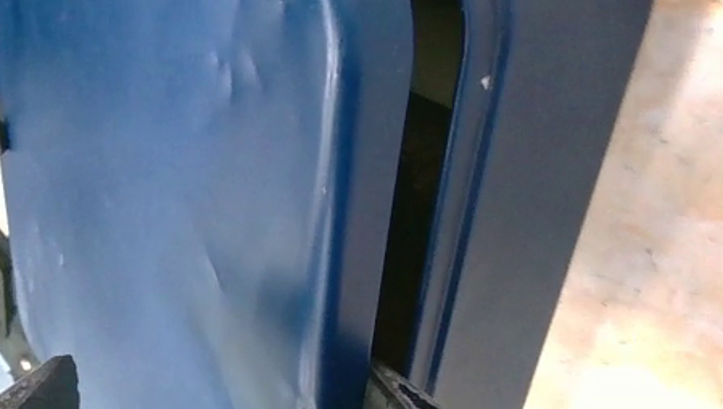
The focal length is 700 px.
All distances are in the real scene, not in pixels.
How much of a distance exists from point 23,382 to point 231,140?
0.191 feet

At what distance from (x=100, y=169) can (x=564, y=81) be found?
0.372ft

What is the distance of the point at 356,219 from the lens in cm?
11.6

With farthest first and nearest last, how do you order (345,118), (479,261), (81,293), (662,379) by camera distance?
(81,293)
(662,379)
(479,261)
(345,118)

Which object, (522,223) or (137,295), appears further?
(137,295)

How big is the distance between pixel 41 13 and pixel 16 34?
0.96 inches

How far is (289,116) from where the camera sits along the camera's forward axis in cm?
11.5

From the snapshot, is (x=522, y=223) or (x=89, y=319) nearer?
(x=522, y=223)

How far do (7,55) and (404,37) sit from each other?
0.516 feet

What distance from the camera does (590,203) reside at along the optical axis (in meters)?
0.17

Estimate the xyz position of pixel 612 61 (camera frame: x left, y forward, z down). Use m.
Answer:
(-0.048, 0.150, -0.027)

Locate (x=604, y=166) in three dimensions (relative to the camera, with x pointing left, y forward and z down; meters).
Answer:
(-0.052, 0.166, -0.008)

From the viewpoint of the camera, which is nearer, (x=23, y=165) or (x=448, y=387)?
(x=448, y=387)

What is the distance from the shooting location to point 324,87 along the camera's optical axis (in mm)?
108

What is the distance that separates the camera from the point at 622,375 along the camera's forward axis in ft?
0.57

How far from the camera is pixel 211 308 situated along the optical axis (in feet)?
0.49

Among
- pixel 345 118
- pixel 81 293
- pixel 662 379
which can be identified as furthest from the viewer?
pixel 81 293

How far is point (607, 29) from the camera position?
144 millimetres

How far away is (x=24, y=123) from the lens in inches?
8.40

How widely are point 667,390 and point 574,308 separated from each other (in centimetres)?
2.7

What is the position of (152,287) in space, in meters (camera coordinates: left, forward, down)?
(0.053, 0.170, 0.021)

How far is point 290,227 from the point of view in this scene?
121mm
